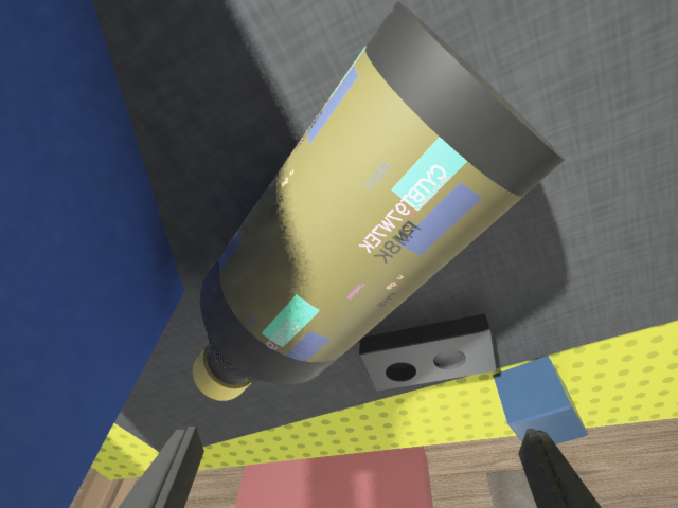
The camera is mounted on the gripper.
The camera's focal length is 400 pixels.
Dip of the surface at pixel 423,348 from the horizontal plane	2°
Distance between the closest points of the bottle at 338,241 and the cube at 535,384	0.123 m
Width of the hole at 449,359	0.019 m
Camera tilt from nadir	37°
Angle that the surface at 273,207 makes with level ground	64°
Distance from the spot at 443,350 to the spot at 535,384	0.064 m
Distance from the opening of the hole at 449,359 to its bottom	0.003 m
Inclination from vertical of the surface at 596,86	90°
